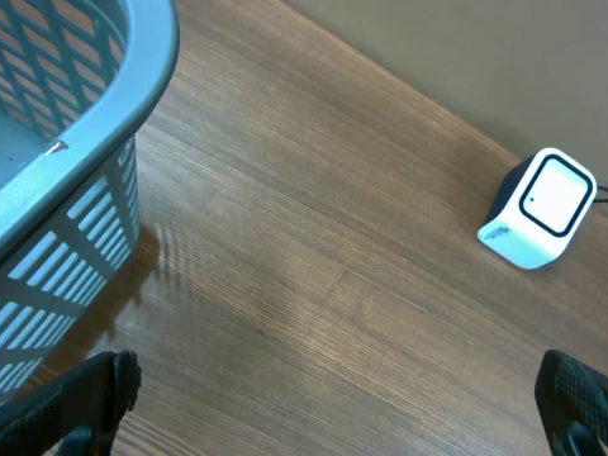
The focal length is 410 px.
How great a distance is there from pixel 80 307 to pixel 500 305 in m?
0.44

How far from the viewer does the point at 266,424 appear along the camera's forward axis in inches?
15.43

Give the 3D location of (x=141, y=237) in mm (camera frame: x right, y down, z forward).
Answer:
(-162, 10, 424)

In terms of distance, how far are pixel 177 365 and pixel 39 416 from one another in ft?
1.13

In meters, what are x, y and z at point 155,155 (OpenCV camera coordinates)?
(-0.159, -0.078, 0.454)

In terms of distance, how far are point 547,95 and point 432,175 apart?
168mm

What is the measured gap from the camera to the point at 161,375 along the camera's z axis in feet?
1.27

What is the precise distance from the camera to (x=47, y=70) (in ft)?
0.93

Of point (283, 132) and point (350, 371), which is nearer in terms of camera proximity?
point (350, 371)

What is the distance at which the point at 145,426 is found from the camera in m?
0.37

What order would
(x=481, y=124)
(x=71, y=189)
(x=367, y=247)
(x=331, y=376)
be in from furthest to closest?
1. (x=481, y=124)
2. (x=367, y=247)
3. (x=331, y=376)
4. (x=71, y=189)

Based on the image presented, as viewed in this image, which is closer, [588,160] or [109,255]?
[109,255]

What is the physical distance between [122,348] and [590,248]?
0.59 metres

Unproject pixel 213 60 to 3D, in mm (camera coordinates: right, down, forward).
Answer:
(-109, -204, 507)

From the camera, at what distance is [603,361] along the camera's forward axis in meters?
0.49

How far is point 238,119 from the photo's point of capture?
1.604 ft

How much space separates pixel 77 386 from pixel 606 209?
0.69 meters

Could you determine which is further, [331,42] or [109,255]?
[331,42]

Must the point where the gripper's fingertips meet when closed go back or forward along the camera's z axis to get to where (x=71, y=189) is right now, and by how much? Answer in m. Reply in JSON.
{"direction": "forward", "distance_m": 0.052}

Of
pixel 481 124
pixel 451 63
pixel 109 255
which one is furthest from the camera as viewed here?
pixel 481 124

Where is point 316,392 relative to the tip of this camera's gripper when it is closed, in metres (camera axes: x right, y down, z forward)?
(0.007, 0.130, 0.315)

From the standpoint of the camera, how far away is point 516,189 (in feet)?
1.52

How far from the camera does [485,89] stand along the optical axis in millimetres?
520

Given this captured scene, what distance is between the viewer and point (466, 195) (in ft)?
1.72

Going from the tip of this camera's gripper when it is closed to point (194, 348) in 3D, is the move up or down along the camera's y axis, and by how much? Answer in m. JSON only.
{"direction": "down", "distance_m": 0.082}

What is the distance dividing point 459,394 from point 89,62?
1.475 ft

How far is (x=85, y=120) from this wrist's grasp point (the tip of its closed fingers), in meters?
0.12
